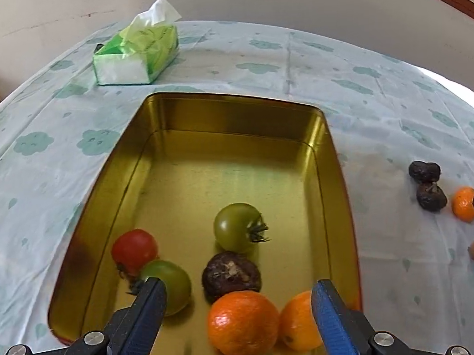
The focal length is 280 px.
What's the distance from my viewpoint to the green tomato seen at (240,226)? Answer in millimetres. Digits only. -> 188
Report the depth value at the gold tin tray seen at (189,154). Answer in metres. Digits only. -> 0.269
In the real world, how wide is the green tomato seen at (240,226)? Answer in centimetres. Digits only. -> 3.5
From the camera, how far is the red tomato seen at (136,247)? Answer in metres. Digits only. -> 0.178
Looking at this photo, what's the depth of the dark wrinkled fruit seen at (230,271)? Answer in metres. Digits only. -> 0.169
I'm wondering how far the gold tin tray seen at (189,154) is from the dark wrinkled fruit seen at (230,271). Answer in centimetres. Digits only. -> 14.2
